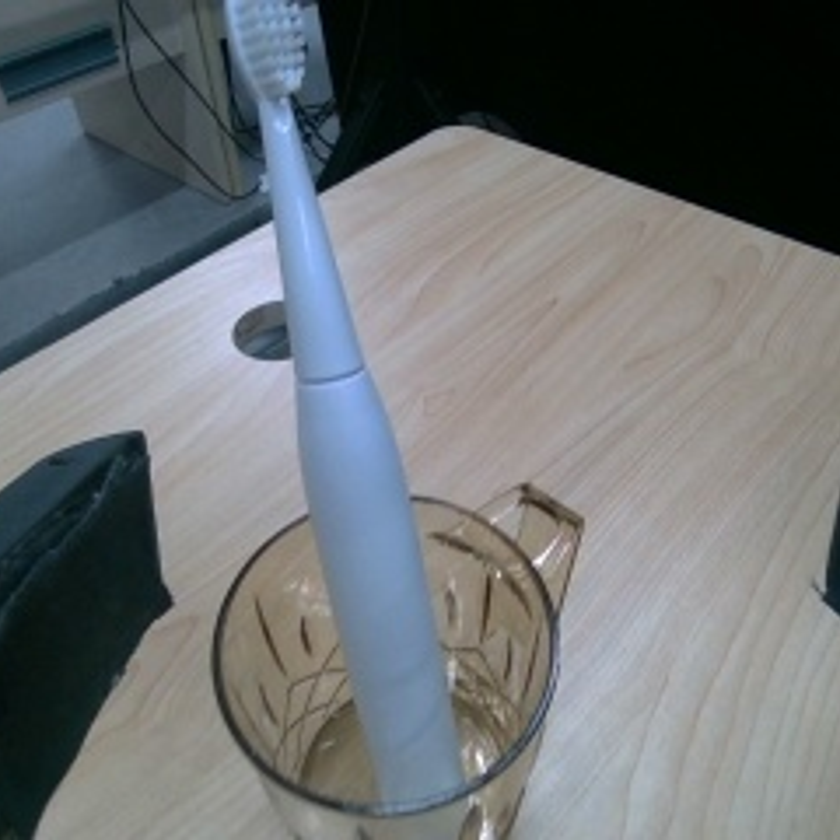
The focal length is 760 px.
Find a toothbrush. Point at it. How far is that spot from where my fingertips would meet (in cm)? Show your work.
Where the fingertips would meet: at (475, 470), depth ≈ 11.4 cm
Toothbrush: at (355, 481), depth ≈ 16.5 cm
Ahead = object depth − fingertip depth = 16.5 − 11.4 = 5.1 cm
Right of the fingertips ≈ -2.2 cm
Down from the fingertips ≈ 0.6 cm
Total distance = √(ahead² + right² + down²) = √(5.1² + (-2.2)² + 0.6²) = 5.6 cm
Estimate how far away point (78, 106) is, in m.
1.842
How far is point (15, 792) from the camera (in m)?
0.065
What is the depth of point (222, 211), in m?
1.613
